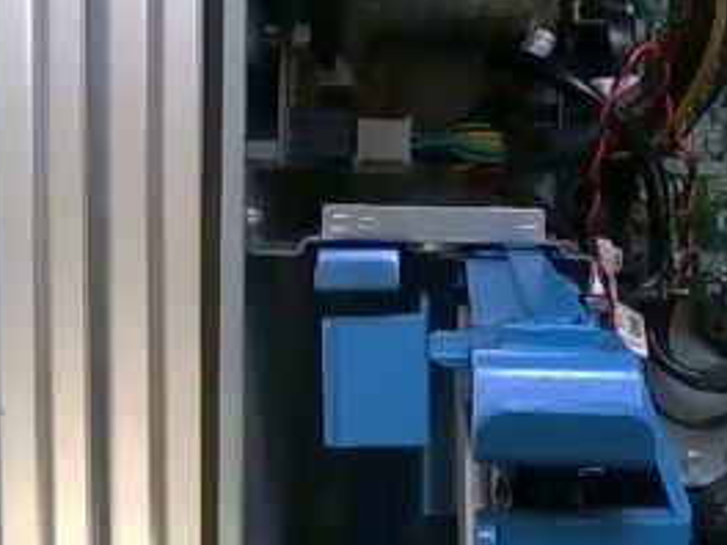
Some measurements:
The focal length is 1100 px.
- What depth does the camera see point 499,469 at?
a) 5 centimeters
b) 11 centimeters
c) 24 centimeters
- b
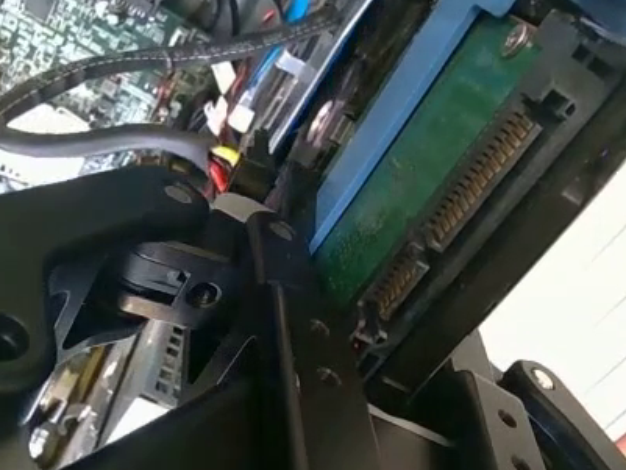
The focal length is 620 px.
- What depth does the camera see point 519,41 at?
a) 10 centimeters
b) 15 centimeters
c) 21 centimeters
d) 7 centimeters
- a
